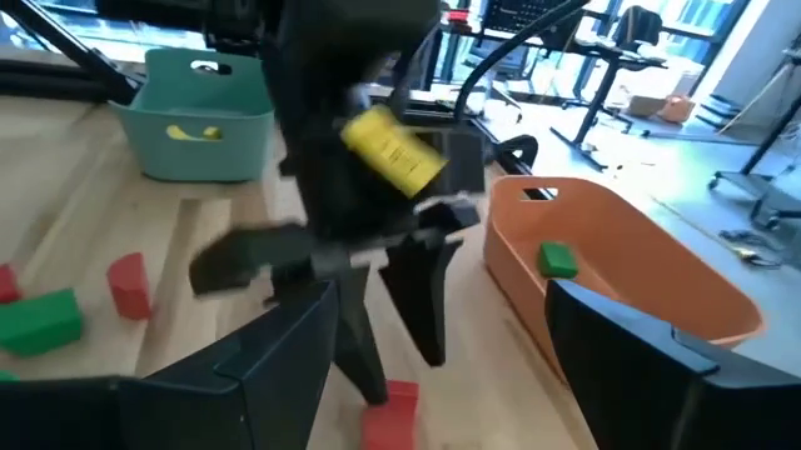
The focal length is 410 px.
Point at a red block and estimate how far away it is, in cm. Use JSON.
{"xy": [127, 275], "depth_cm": 26.8}
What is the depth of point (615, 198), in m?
0.41
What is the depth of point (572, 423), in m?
0.28
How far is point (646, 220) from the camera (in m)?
0.37
